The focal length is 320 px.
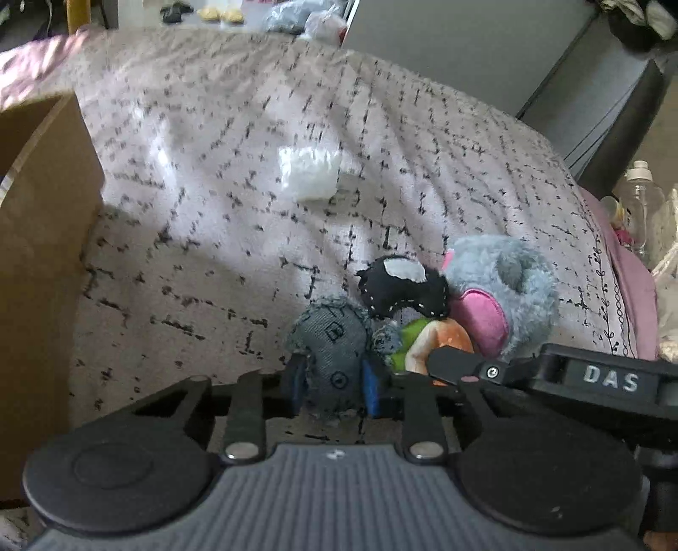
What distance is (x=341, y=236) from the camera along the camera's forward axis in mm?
219

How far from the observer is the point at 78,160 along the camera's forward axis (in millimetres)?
120

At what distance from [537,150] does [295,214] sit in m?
0.420

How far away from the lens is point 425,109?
350mm

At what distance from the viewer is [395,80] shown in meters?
0.365

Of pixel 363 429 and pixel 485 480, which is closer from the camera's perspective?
pixel 485 480

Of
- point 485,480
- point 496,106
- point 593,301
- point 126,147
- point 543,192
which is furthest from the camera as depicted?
point 496,106

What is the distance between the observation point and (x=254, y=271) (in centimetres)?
18.2

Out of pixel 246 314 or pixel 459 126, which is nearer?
pixel 246 314

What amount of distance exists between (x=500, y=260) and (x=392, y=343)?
8.9 centimetres

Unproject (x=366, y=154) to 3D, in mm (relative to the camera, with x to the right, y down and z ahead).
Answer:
(29, -118, 271)

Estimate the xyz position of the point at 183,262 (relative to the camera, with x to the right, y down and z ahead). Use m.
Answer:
(-0.091, -0.012, 0.173)

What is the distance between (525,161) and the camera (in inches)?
13.80

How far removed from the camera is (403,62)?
110.3 cm

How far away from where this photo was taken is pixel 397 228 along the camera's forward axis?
233 mm

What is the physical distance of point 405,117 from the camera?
32.7 cm

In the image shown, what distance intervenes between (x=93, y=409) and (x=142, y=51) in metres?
0.437

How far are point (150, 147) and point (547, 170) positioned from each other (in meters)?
0.495

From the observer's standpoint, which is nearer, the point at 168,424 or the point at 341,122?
the point at 168,424

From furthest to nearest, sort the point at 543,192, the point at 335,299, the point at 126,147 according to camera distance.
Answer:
the point at 543,192
the point at 126,147
the point at 335,299

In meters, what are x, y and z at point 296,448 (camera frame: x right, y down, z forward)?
(-0.008, 0.036, 0.062)

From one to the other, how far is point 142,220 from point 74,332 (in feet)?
0.284

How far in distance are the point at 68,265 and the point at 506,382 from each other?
0.715 feet
